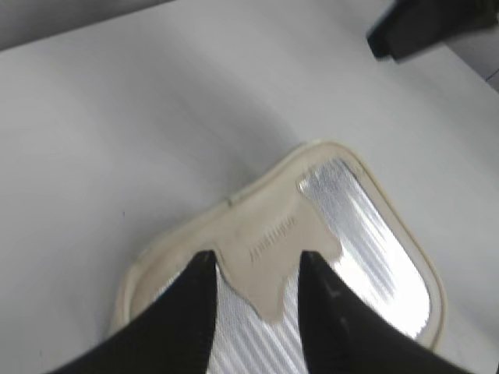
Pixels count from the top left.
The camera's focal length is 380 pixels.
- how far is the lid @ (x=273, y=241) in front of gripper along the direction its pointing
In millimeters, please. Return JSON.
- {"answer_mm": 86}
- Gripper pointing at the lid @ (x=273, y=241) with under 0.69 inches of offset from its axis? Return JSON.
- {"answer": false}
